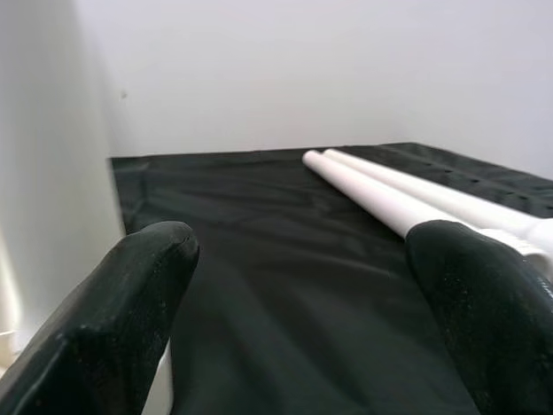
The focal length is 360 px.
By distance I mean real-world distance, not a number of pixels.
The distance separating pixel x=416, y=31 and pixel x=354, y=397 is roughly 31.6 inches.
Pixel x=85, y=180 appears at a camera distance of 5.3 inches.
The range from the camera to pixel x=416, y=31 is 30.2 inches.
